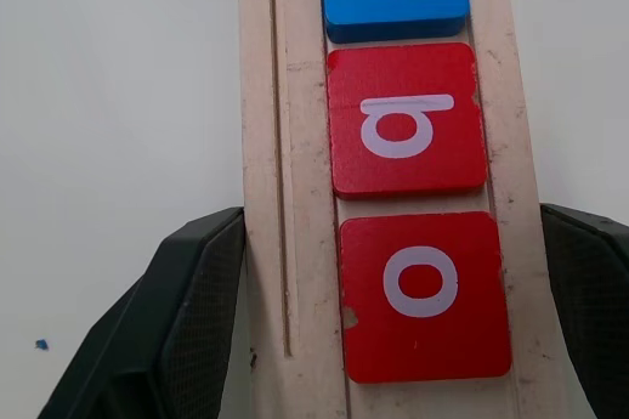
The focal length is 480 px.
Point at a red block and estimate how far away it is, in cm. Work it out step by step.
Position in the image: (425, 313)
Edge pixels: (420, 215), (429, 380)
Apparent size = sqrt((429 - 420)**2 + (380 - 215)**2) = 165 px
True size ~ 3.0 cm
Distance = focal length * true size / apparent size = 480 * 3.0 / 165 = 8.7 cm
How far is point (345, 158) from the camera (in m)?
0.095
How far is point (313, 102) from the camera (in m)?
0.100
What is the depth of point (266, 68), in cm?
10.2
